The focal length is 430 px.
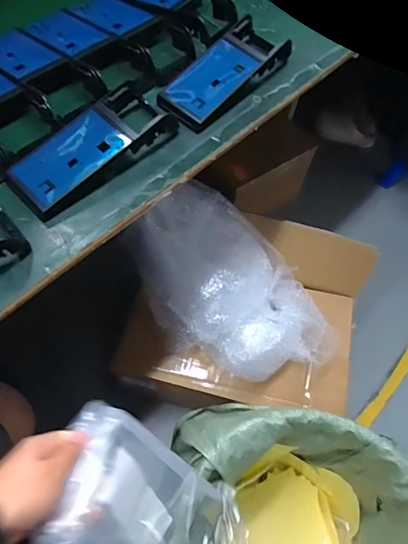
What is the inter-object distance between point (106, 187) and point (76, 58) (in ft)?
0.647

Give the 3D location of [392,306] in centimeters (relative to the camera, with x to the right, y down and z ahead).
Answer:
(55.5, 10.0, 127.1)

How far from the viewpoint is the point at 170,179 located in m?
0.547

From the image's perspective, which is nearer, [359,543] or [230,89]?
[230,89]

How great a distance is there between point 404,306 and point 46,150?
1097mm

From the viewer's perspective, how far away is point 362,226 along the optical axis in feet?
4.525

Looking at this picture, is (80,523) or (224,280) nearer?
(80,523)

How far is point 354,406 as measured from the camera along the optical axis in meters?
1.149

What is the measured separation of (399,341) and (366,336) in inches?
3.46

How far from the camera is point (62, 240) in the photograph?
1.621 feet

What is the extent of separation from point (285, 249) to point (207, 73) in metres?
0.464

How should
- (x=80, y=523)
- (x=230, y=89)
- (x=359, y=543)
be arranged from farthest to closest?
(x=359, y=543), (x=230, y=89), (x=80, y=523)

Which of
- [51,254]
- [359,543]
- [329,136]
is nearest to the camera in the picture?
[51,254]

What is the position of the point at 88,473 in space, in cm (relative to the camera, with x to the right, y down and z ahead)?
(-11.8, 20.5, 44.0)

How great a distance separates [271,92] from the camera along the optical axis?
2.105ft

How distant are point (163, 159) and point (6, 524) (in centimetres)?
42.3

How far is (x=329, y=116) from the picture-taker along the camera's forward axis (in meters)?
1.667

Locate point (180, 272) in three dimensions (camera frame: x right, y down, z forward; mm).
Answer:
(-49, 2, 909)

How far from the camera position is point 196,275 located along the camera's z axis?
91.6 cm

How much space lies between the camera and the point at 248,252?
3.095 ft

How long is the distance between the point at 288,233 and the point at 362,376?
517 mm

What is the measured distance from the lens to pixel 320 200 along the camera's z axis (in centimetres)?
181.9
